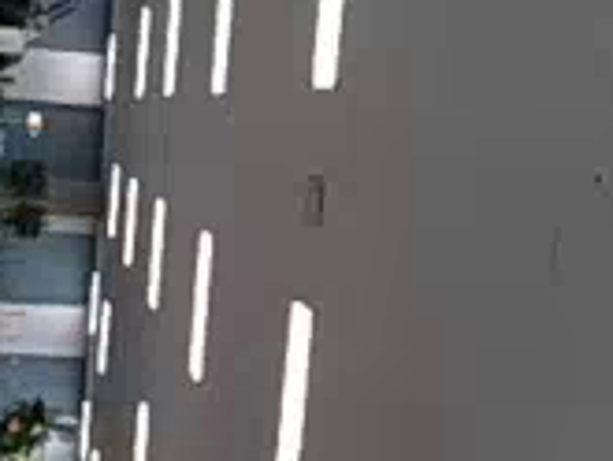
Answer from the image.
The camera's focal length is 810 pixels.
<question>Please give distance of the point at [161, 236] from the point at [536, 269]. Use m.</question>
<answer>6.360 m</answer>
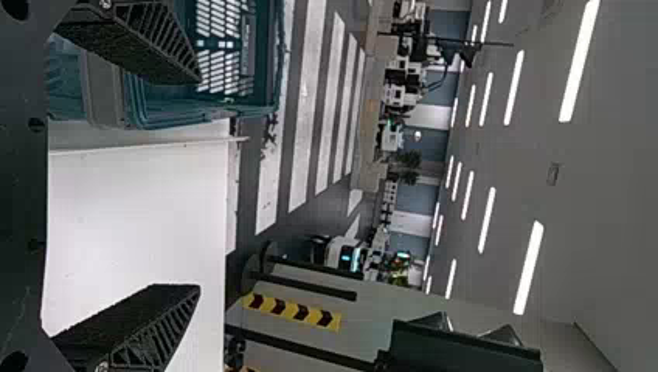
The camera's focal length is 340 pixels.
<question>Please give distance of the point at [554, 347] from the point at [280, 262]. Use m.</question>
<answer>2.232 m</answer>
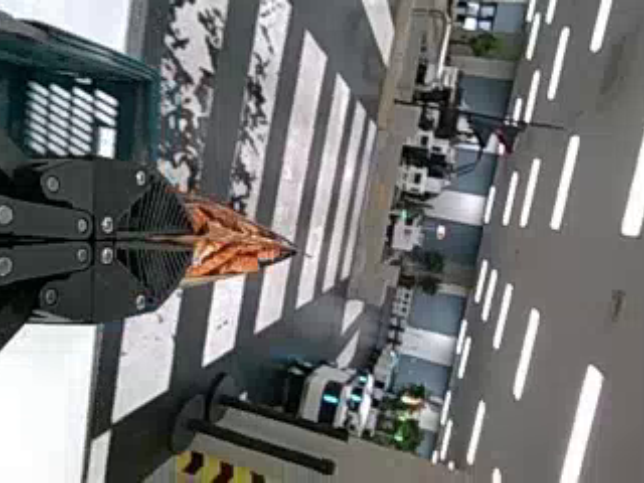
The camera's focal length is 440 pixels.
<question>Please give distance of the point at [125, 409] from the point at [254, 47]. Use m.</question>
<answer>1.942 m</answer>
